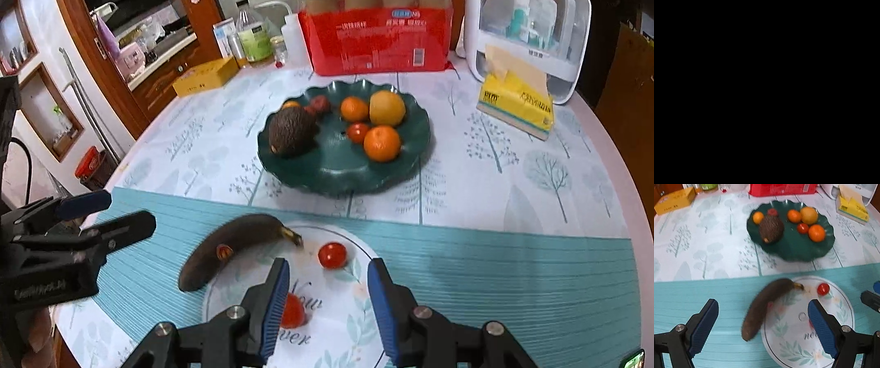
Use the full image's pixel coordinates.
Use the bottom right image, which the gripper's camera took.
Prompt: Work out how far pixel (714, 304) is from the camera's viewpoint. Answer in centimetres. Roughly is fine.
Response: 11 centimetres from the camera.

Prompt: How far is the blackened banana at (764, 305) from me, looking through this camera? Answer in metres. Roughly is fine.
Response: That's 0.22 metres.

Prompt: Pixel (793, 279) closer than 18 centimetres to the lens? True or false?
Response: false

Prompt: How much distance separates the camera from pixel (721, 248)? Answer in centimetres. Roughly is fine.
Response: Pixel (721, 248) sits about 31 centimetres away.

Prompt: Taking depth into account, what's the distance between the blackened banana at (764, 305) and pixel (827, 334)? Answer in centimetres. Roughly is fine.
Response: Straight line: 15 centimetres.

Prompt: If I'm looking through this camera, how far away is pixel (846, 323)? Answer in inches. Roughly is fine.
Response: Roughly 9 inches from the viewpoint.

